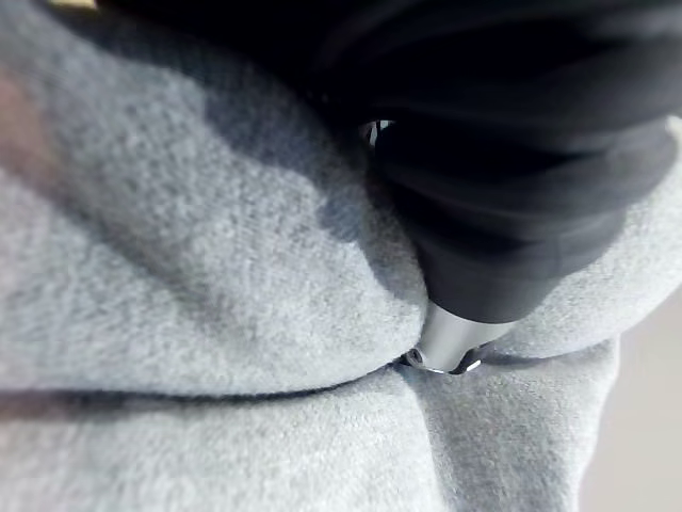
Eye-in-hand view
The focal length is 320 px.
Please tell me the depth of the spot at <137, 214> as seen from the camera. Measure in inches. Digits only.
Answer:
2.0
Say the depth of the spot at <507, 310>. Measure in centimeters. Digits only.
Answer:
6.9
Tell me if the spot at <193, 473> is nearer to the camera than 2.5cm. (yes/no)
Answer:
No
